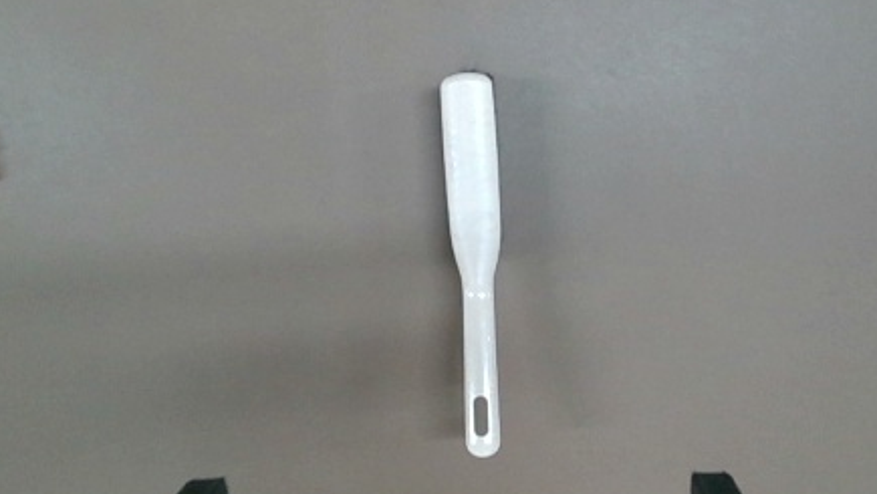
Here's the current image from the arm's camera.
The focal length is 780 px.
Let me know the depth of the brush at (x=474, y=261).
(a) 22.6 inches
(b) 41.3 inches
a
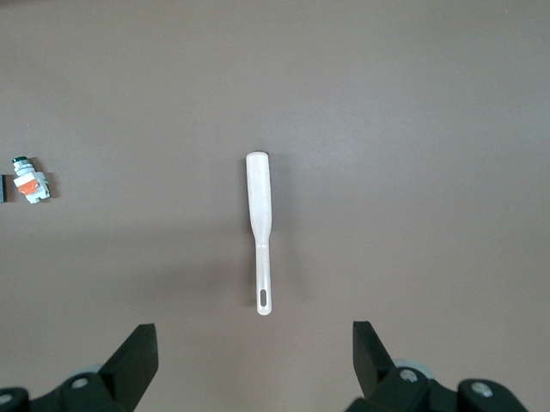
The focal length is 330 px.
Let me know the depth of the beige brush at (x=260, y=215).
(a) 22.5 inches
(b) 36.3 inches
a
